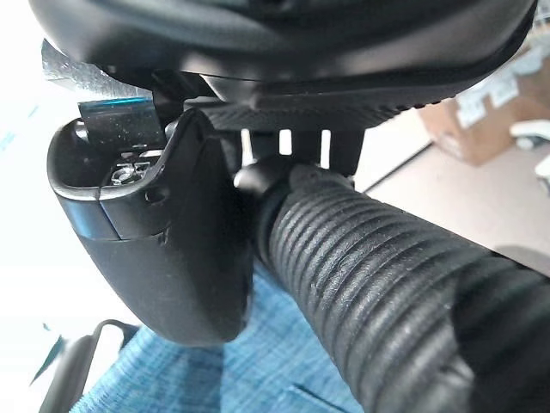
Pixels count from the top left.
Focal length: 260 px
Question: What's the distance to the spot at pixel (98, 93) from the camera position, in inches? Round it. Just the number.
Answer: 2

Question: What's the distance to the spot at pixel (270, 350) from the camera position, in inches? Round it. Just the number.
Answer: 4

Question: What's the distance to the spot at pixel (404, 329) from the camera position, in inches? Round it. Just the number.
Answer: 2

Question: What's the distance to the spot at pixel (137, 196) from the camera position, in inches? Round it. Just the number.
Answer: 2

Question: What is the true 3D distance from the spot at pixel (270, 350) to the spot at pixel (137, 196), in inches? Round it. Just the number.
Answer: 4

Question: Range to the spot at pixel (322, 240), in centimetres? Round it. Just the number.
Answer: 6

